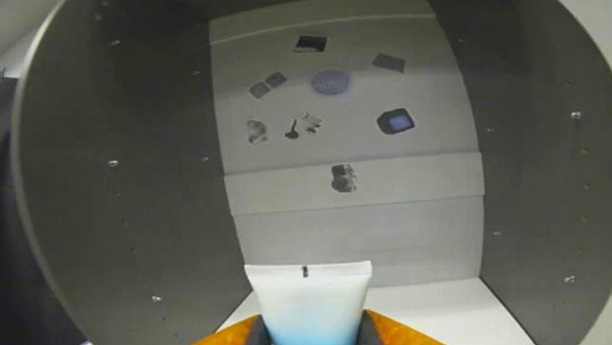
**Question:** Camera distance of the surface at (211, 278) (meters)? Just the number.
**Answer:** 0.354

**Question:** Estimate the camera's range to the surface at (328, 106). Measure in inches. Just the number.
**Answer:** 17.5

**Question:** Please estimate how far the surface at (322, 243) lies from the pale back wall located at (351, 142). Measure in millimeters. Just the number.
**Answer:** 170

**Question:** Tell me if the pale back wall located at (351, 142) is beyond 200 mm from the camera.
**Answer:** yes

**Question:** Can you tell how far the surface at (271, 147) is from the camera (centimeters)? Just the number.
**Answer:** 45.3

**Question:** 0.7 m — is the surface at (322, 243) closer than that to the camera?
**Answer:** yes

